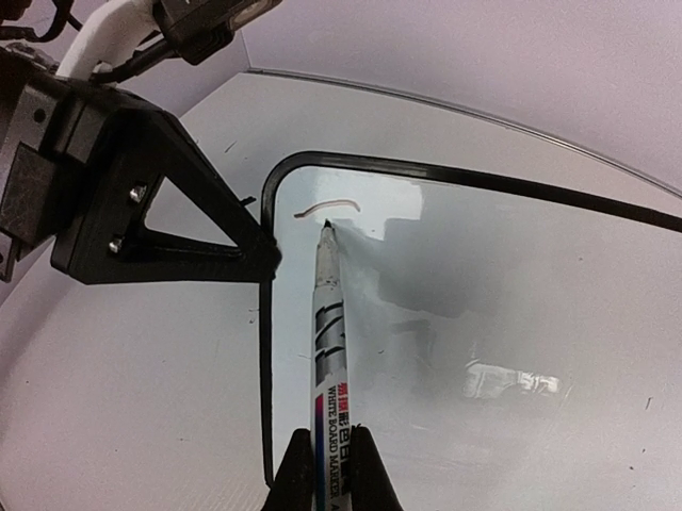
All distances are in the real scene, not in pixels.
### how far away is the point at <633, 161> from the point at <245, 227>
531 mm

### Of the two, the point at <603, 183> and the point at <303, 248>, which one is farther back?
The point at <603, 183>

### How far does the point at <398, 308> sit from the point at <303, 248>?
45 mm

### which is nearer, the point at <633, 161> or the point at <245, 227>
The point at <245, 227>

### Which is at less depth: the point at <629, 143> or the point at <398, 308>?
The point at <398, 308>

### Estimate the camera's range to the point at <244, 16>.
120 mm

